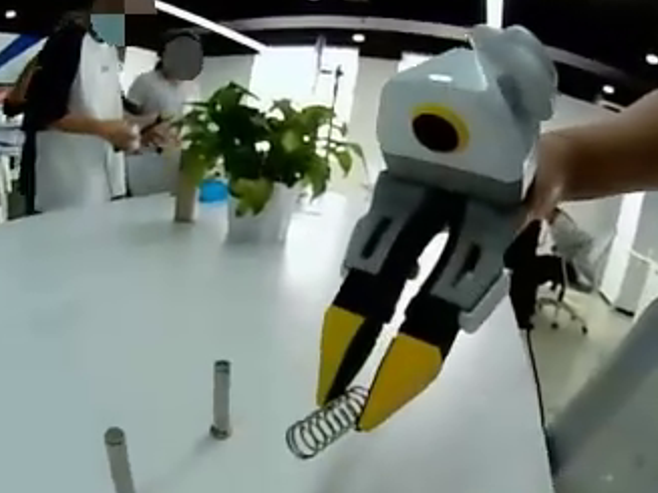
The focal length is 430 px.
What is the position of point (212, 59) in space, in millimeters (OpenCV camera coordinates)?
(-1508, -2600, 5238)

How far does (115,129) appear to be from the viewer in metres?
1.150

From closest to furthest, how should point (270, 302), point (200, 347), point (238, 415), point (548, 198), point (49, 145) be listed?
point (548, 198), point (238, 415), point (200, 347), point (270, 302), point (49, 145)

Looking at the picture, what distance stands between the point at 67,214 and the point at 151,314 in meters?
0.775

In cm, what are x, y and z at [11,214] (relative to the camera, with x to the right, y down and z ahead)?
(-214.4, -34.4, 232.4)

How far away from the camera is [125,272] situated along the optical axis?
1.958 feet

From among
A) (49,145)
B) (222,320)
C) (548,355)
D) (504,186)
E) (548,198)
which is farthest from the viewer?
(548,355)

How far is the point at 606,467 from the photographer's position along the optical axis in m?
0.249

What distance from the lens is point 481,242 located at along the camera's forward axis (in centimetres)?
19.3

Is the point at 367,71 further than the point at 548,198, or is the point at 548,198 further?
the point at 367,71

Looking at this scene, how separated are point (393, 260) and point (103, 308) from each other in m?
0.396

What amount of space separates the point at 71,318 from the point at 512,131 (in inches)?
18.23

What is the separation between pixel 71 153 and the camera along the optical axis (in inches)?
44.36

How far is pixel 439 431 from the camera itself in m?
0.320

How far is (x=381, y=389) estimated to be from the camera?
173mm

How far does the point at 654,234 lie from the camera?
121.60 inches

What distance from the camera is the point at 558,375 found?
211.8 centimetres

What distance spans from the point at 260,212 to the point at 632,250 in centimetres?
381.1

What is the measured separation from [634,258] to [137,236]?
392.5cm

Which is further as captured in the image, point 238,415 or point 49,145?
point 49,145

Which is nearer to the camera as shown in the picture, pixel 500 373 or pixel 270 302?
pixel 500 373

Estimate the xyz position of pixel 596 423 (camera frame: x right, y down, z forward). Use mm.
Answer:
(232, 137, 287)

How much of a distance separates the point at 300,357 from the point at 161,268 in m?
0.329
